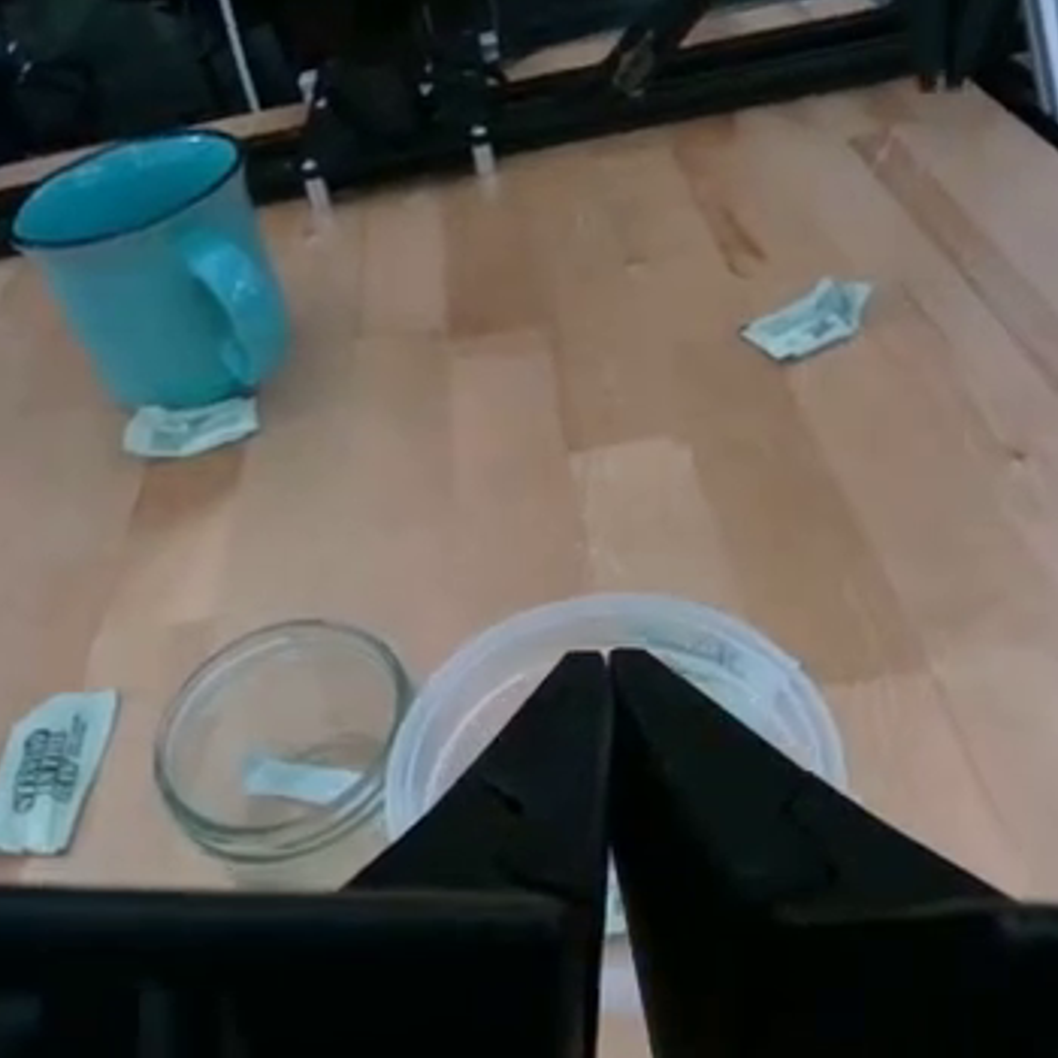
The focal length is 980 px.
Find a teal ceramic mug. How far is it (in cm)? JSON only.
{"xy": [137, 231], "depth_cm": 39.9}
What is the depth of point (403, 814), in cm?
23.2
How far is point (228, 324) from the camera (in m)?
0.43
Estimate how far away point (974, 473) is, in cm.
35.2
